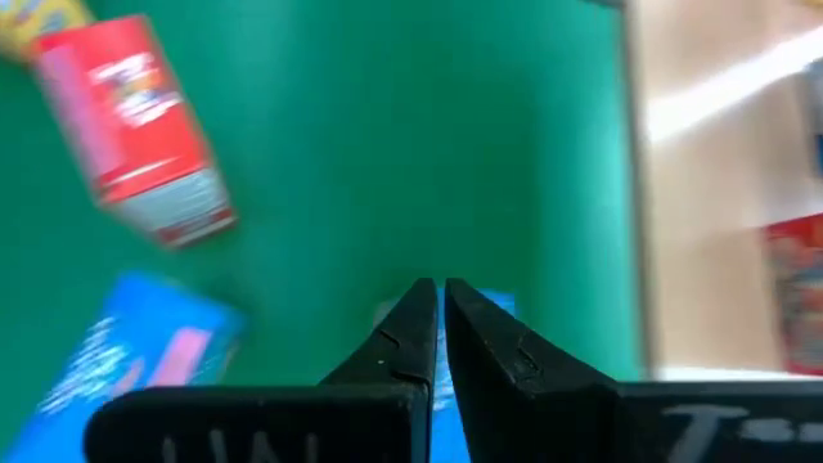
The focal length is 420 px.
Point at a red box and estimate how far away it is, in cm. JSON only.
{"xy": [107, 76], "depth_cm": 16.0}
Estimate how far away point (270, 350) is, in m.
0.270
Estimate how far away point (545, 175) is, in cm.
35.8
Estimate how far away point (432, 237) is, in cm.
31.8
